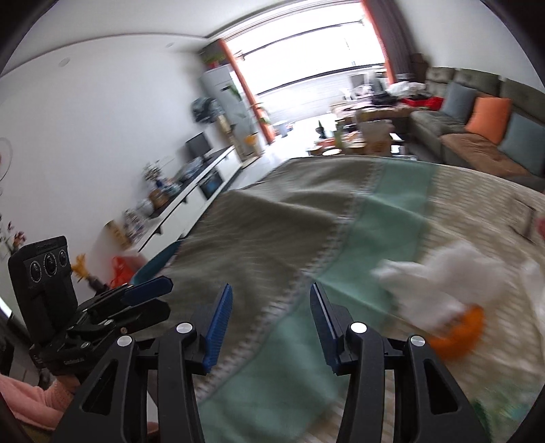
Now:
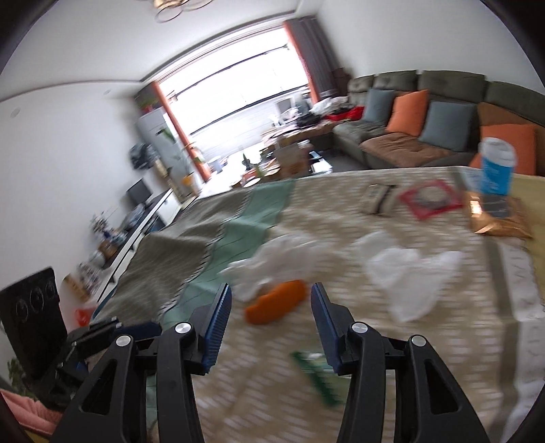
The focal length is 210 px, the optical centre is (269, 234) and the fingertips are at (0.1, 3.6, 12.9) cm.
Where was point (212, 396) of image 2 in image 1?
out of view
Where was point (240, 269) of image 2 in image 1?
[415, 278]
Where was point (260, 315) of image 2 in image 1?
[451, 349]
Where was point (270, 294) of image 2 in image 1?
[464, 326]
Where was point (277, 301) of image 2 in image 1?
[468, 333]
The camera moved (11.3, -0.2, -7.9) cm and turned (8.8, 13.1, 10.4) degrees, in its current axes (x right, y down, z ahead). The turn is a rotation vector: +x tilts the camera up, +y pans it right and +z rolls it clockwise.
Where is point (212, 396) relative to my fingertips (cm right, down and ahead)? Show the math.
In image 1: out of view, so can't triangulate
Depth by eye ≈ 13.2 cm
Right of the camera ≈ -4.8 cm
Down from the camera ≈ 13.6 cm
Offset = (right, down, depth) - fingertips = (-4.8, 13.6, 13.2) - (0.1, 3.6, 12.9) = (-4.9, 10.0, 0.3) cm
Is that point where the fingertips would close? no
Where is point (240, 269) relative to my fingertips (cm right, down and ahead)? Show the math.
In image 1: (415, 278)
Lens distortion: too large to triangulate
Depth by eye ≈ 22.9 cm
Right of the camera = (x - centre x) * depth / focal length = (240 - 269) * 22.9 / 210 = -3.2 cm
Down from the camera = (y - centre y) * depth / focal length = (269 - 234) * 22.9 / 210 = 3.8 cm
Offset = (right, down, depth) - fingertips = (-3.2, 3.8, 22.9) - (0.1, 3.6, 12.9) = (-3.3, 0.2, 10.0) cm
Is that point where the fingertips would close? no
